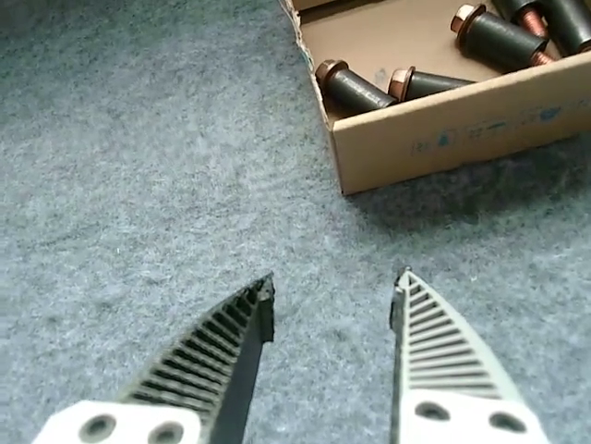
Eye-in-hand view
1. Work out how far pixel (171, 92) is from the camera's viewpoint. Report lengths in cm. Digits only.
25.9
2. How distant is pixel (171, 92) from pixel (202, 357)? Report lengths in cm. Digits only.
20.6
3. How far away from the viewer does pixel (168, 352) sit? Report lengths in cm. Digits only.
9.4
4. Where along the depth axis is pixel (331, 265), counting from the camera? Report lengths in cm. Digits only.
18.8
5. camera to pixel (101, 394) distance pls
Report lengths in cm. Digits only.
18.4
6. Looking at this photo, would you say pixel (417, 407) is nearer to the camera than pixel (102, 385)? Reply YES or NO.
YES.
